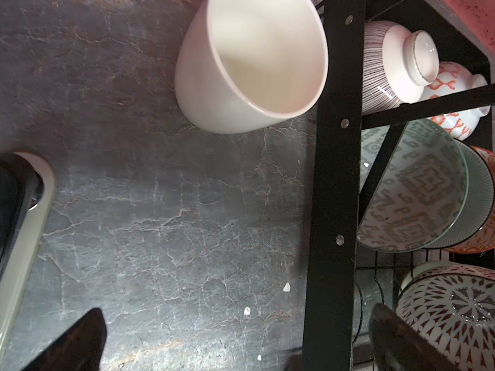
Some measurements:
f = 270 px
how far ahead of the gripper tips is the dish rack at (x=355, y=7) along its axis Looks like 22.2 centimeters.
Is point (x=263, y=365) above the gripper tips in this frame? No.
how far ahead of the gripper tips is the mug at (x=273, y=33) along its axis Looks like 14.2 centimeters.
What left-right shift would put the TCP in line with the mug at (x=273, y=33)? Best guess: 2.7 centimeters right.
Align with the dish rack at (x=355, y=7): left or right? Hmm, right.
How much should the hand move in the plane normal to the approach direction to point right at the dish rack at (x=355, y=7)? Move the gripper 11.3 centimeters right and 10.3 centimeters up.
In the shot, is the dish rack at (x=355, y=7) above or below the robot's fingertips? The dish rack at (x=355, y=7) appears above the robot's fingertips in the shot.
